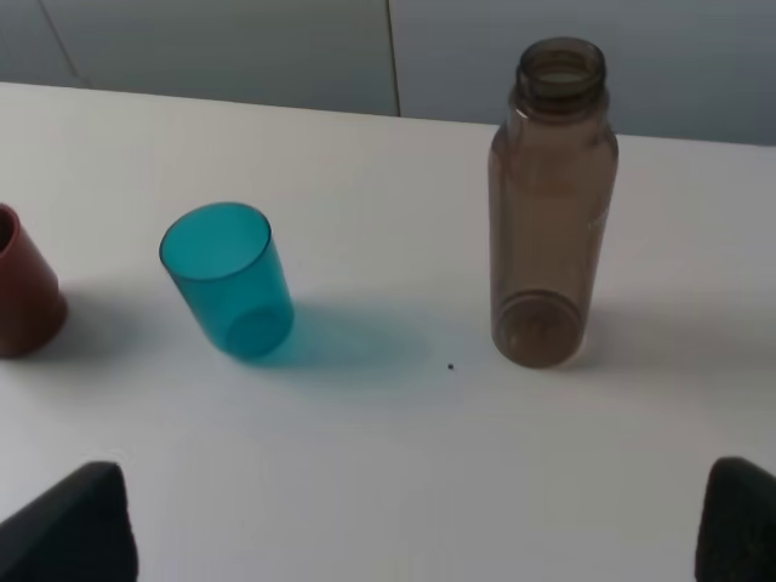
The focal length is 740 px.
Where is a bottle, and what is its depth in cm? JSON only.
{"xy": [537, 287], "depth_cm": 37.2}
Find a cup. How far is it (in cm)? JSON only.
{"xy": [216, 251], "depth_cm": 44.1}
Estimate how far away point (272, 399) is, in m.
0.43
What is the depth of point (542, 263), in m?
0.36
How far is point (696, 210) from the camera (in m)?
0.50
